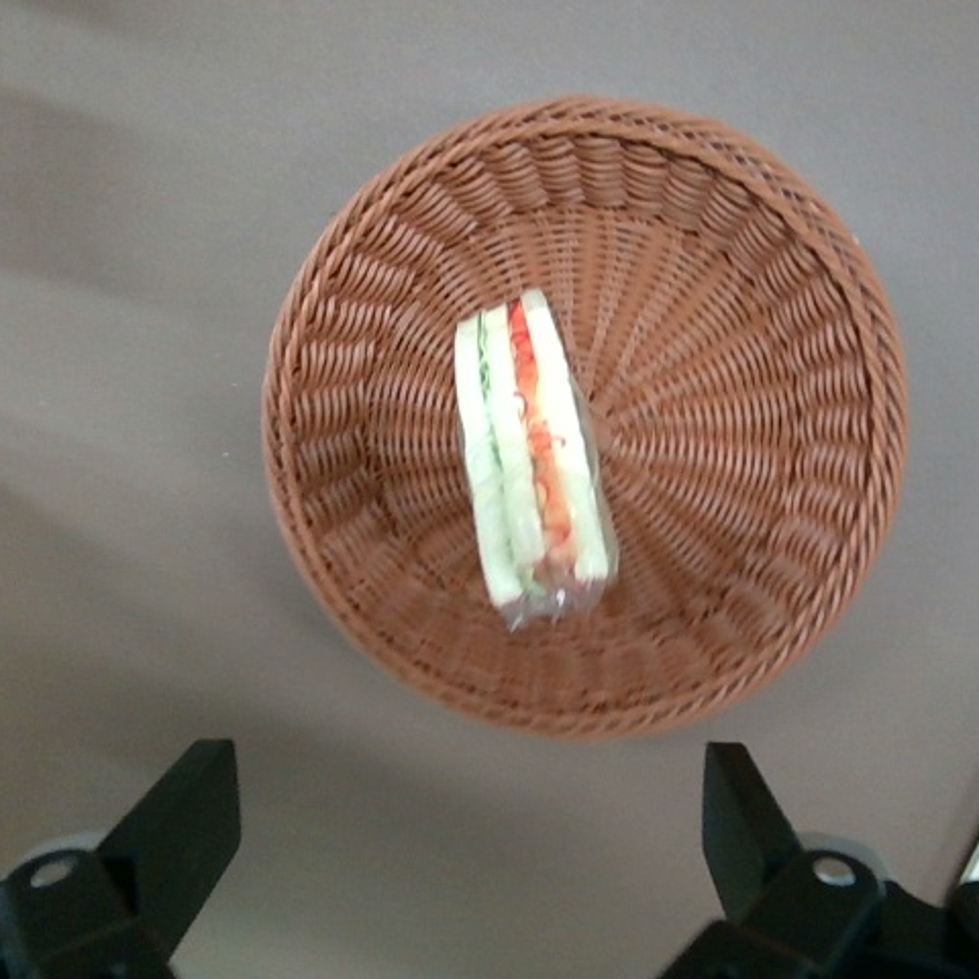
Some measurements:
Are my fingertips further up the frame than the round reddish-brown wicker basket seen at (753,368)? No.
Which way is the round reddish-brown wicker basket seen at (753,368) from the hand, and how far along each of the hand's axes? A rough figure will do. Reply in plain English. Move 0.12 m to the right, 0.08 m up and 0.24 m forward.
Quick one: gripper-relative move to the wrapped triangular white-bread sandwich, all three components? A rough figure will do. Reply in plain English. Move 0.01 m to the right, 0.04 m up and 0.16 m forward.
